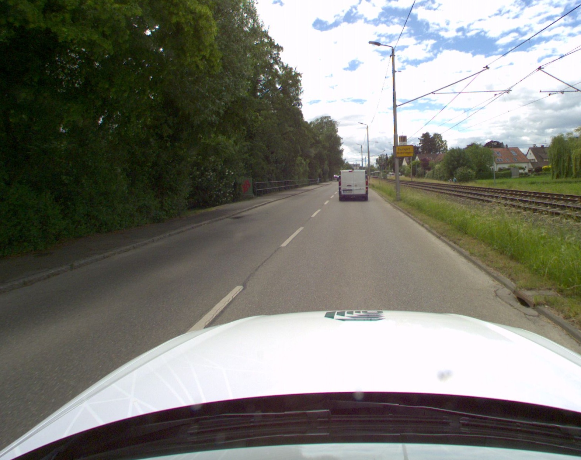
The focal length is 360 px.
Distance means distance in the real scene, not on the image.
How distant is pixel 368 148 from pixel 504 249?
152ft

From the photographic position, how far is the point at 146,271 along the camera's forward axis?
7.00 m

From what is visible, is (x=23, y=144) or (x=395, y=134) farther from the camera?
(x=395, y=134)

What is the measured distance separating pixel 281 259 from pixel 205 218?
28.9ft

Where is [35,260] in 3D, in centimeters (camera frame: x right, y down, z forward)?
(-518, 53, 863)

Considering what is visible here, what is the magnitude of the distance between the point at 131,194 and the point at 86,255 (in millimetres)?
5942

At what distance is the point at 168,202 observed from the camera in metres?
15.7

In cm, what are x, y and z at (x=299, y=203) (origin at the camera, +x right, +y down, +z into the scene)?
(64, -157, 2139)

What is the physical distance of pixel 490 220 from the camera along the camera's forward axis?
22.4 ft

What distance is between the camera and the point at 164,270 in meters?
6.82

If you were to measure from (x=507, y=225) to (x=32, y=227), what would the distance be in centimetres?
1060

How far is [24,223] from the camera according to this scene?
954 cm

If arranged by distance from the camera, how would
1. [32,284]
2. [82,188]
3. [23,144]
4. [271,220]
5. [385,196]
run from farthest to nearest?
[385,196]
[271,220]
[82,188]
[23,144]
[32,284]

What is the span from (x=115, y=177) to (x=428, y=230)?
1040 centimetres

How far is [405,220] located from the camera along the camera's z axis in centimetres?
1143

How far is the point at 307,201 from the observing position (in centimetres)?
2246

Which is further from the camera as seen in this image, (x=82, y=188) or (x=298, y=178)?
(x=298, y=178)

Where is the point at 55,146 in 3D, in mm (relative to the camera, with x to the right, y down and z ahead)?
(-6073, -2235, 10395)

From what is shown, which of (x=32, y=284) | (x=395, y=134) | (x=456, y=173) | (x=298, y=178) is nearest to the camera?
(x=32, y=284)

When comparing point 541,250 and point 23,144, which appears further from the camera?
point 23,144

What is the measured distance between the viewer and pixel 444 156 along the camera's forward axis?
68.2 m

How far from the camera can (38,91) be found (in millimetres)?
7573

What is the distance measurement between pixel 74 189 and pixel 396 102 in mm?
15055
